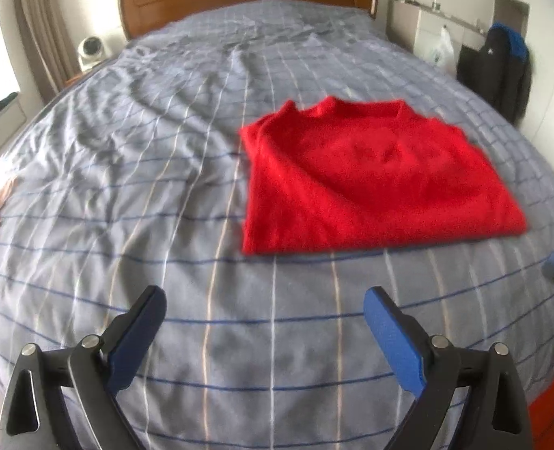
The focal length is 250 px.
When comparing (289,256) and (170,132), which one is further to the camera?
(170,132)

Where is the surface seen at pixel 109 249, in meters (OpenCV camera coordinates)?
(-0.169, 0.026, 0.211)

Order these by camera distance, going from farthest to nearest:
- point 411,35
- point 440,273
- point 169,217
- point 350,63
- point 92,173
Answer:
point 411,35
point 350,63
point 92,173
point 169,217
point 440,273

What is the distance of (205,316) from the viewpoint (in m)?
0.18

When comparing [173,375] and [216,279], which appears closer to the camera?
[173,375]

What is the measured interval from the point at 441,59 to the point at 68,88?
6.805 ft

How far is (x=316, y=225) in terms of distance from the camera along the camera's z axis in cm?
20.5

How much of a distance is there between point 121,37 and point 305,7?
4.651 ft

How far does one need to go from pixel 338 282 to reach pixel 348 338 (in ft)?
0.15

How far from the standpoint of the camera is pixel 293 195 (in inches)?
8.67

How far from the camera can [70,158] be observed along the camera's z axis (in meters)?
0.32

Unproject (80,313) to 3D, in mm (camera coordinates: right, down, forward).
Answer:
(-180, 85, 168)

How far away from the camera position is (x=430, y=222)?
211mm

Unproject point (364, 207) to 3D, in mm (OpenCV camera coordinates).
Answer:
(80, -15, 218)

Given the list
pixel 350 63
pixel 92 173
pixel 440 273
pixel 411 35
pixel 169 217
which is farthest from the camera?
pixel 411 35

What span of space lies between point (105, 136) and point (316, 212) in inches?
15.57

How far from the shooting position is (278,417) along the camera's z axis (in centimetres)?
13.8

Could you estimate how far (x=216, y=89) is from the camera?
0.43m

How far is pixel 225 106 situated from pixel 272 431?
1.429 ft

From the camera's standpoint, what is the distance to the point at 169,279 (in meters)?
0.20

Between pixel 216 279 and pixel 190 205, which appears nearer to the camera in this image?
pixel 216 279

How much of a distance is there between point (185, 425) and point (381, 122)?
432 millimetres

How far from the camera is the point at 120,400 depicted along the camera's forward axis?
0.13 m
